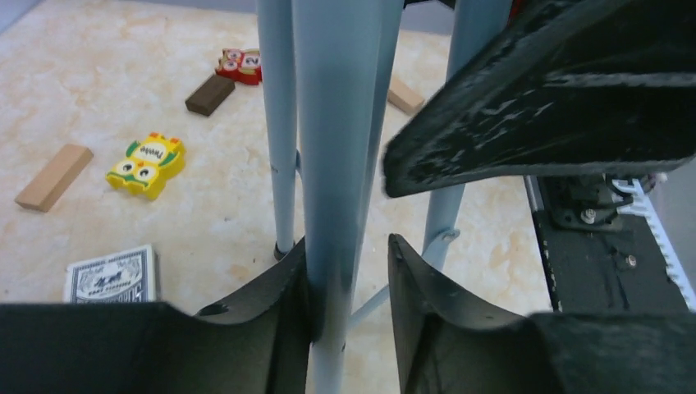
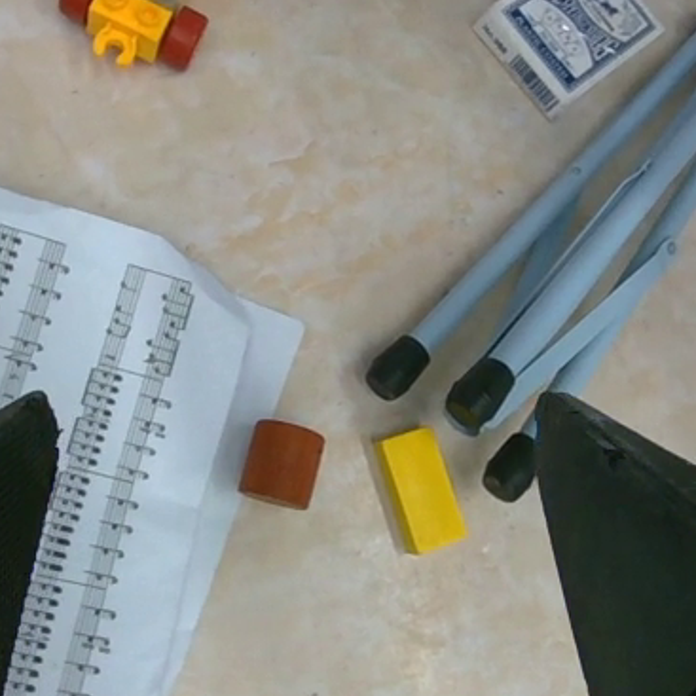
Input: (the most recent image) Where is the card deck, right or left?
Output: Right.
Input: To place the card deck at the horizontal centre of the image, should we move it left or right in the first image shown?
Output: Right.
